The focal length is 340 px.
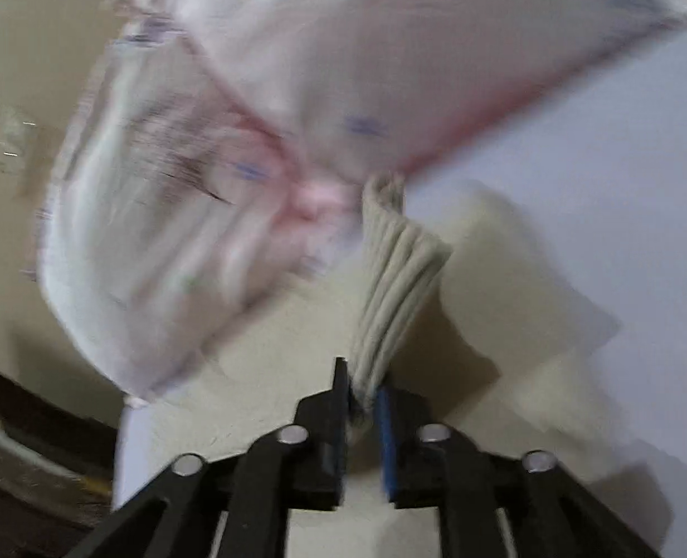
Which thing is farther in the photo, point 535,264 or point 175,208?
point 175,208

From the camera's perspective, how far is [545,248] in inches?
6.52

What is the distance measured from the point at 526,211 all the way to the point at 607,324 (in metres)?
0.09

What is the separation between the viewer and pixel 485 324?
6.84 inches

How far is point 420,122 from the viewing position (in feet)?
0.75

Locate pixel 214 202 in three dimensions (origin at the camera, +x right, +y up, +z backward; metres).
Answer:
(-0.123, 0.072, -0.305)

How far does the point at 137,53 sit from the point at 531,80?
0.36 meters

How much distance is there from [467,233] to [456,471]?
175 millimetres

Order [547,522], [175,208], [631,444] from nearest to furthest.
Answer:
[547,522], [631,444], [175,208]

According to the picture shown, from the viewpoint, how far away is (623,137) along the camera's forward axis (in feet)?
0.49

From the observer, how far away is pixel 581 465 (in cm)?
10.3

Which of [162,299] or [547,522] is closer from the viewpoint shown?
[547,522]

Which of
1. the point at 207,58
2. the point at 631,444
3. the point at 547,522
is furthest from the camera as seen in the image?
the point at 207,58

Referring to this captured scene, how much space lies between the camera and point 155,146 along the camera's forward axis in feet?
0.89

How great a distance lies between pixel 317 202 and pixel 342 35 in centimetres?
14.8

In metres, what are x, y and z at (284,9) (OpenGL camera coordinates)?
(-0.043, 0.187, -0.181)

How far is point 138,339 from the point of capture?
38.7cm

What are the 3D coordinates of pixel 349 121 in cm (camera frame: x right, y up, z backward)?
(0.4, 11.5, -23.3)

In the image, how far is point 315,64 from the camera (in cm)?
20.5

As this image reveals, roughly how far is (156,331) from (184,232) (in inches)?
5.68

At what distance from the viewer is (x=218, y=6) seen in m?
0.19

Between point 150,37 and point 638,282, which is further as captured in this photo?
point 150,37

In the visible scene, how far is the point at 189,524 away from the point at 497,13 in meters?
0.28
